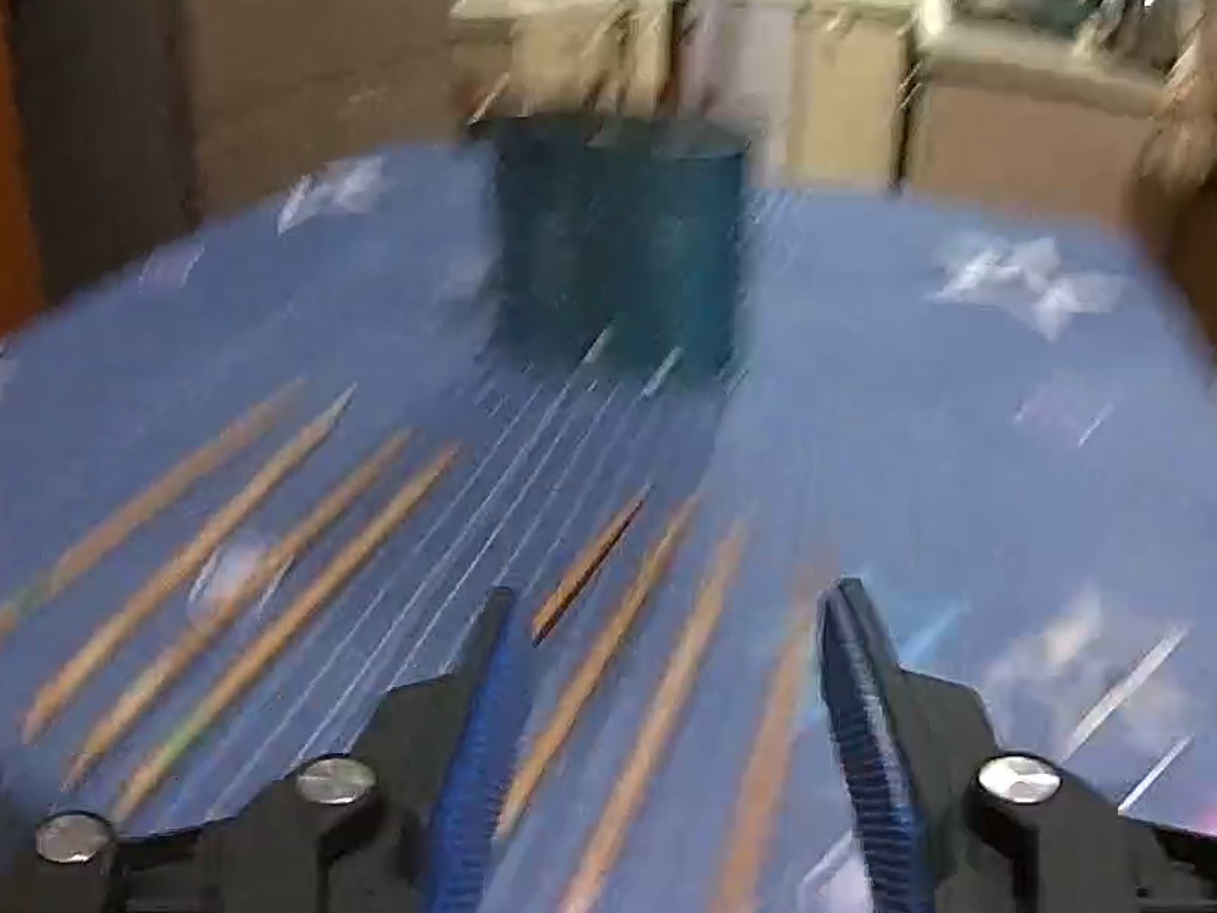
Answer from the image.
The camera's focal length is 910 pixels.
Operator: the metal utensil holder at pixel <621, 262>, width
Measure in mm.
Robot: 133 mm or so.
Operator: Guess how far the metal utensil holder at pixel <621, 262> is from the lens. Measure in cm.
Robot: About 45.5 cm from the camera.
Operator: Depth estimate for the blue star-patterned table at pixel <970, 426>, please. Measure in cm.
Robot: Somewhere near 45.5 cm.
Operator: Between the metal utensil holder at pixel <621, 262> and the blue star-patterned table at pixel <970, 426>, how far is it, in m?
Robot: That's roughly 0.198 m.
